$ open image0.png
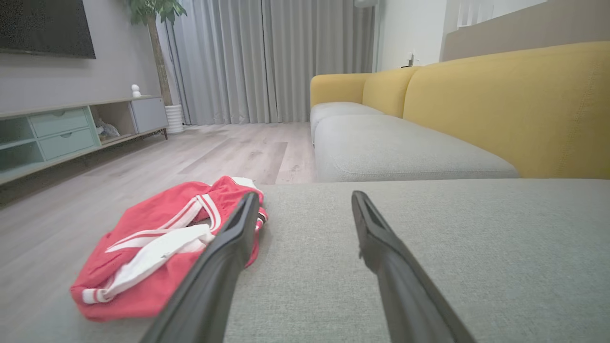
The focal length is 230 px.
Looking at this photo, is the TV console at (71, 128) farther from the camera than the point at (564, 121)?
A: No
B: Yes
B
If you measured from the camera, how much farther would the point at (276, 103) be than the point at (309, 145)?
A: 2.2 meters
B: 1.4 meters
B
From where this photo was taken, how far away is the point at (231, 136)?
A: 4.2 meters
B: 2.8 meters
B
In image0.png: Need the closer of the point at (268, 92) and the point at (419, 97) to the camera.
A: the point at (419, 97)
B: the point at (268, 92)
A
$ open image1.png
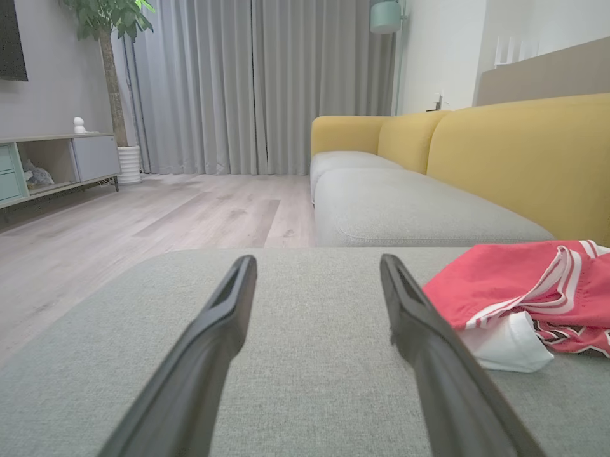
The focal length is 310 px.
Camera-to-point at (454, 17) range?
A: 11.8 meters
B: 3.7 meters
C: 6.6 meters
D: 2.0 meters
D
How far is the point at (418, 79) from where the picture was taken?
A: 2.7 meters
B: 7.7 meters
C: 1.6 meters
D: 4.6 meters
A
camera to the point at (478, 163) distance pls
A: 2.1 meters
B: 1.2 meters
B
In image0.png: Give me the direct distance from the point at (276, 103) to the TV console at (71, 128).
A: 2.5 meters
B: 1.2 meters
A
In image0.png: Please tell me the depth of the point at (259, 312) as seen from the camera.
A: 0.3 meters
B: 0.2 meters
B
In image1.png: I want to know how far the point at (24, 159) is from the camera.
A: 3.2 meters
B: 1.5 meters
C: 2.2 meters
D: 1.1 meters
C
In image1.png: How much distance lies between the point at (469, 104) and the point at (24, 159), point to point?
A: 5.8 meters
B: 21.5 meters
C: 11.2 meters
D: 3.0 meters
D
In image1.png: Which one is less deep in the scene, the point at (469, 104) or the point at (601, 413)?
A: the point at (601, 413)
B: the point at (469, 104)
A
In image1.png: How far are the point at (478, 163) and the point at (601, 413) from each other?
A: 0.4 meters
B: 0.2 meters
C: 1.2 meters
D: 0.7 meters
C
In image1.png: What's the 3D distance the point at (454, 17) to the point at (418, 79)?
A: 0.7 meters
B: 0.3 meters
A
